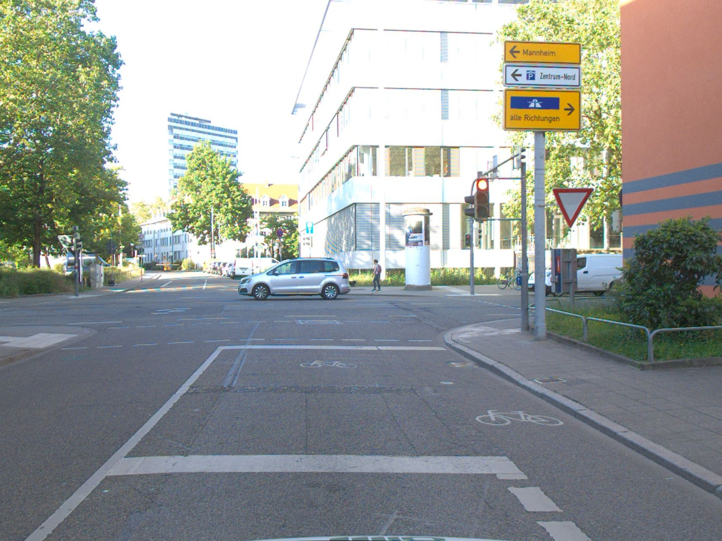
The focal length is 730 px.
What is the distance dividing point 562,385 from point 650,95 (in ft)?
38.7

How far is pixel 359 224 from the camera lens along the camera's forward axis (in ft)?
163

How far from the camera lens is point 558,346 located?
12847 millimetres

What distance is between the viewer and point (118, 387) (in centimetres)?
956

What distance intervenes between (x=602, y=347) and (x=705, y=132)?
7.37 metres

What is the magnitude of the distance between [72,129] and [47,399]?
2856 centimetres

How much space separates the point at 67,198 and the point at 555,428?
3787 cm

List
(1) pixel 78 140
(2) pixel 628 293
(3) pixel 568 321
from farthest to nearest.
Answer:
1. (1) pixel 78 140
2. (3) pixel 568 321
3. (2) pixel 628 293

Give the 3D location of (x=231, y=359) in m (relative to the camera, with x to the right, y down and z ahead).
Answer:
(-2.11, 1.38, 11.86)

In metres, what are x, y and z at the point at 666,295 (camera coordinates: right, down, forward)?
(4.67, 0.37, 11.23)

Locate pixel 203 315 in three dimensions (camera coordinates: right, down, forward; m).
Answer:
(-4.61, 1.27, 21.28)

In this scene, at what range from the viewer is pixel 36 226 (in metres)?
45.5

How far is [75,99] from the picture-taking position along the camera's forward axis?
1355 inches

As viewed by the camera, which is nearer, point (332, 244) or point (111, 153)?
point (111, 153)

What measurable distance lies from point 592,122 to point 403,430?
36.7 meters

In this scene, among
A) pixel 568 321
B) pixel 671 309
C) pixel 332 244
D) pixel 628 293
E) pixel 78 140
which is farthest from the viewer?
pixel 332 244

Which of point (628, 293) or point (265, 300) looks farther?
point (265, 300)

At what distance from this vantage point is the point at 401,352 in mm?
13092

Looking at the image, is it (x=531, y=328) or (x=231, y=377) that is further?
(x=531, y=328)

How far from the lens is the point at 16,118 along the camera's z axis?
104 ft

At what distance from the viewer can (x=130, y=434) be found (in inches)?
265

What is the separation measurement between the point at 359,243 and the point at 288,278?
19.4 meters

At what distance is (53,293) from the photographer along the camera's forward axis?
3788 centimetres
